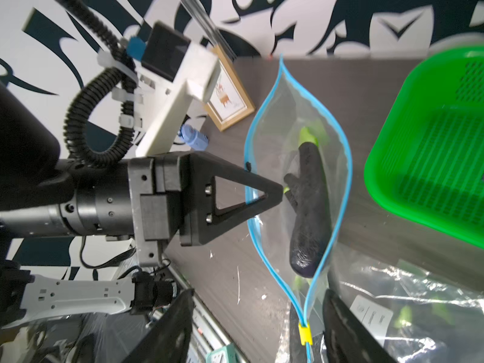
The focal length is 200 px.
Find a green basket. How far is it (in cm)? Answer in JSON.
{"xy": [475, 111], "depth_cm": 34.2}
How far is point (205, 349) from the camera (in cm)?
48.8
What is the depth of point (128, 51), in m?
0.134
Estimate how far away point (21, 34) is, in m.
0.465
